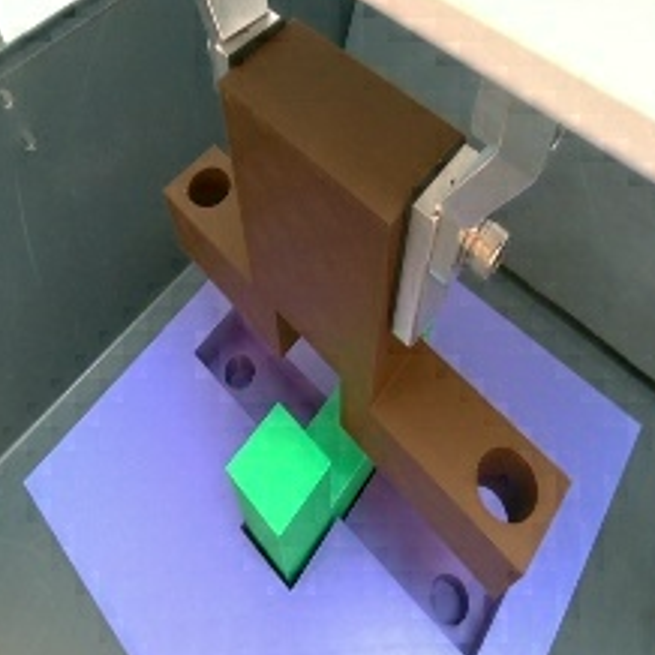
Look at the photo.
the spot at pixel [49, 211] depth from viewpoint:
0.276 m.
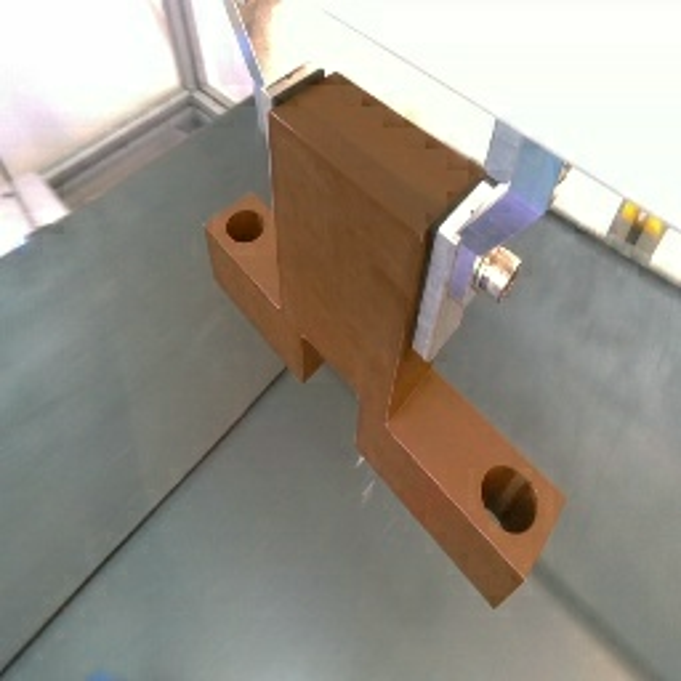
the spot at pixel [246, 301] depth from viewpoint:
0.224 m.
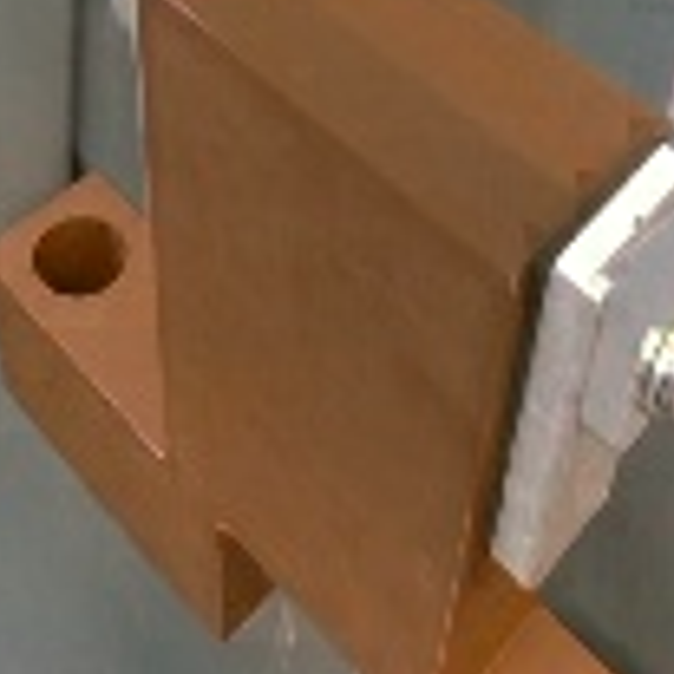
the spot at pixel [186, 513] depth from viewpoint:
0.198 m.
